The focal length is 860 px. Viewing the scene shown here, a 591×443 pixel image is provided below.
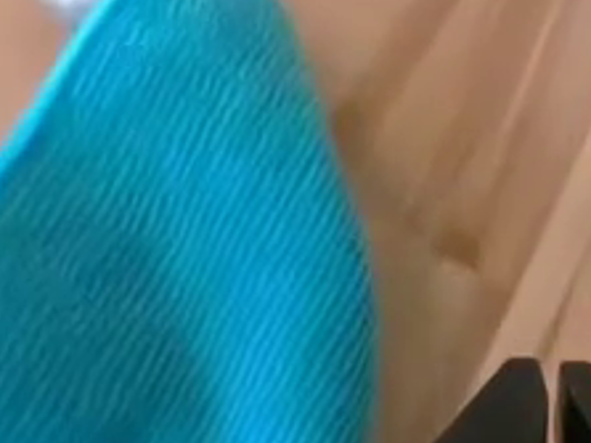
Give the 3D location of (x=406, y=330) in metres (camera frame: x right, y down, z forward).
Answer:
(0.023, 0.022, 0.176)

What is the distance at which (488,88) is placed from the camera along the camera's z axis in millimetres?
205

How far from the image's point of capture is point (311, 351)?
15.5 cm

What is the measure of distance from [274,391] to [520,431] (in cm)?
7.8

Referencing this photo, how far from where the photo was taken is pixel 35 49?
19.2 cm

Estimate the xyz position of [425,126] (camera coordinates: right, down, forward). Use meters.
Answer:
(0.030, -0.022, 0.198)

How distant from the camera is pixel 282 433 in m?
0.151

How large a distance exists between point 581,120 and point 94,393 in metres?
0.127

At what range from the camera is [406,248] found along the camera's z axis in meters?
0.184

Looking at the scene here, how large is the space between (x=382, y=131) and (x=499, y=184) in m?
0.029

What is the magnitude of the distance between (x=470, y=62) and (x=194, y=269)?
0.089 m

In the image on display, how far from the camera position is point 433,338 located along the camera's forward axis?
17.6cm

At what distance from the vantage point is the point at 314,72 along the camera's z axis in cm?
19.9

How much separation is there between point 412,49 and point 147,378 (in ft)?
0.326

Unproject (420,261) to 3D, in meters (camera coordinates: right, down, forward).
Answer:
(0.027, 0.009, 0.183)

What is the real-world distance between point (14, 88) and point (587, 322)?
12.8cm

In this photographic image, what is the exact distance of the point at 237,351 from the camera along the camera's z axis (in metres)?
0.157

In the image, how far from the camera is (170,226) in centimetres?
16.6
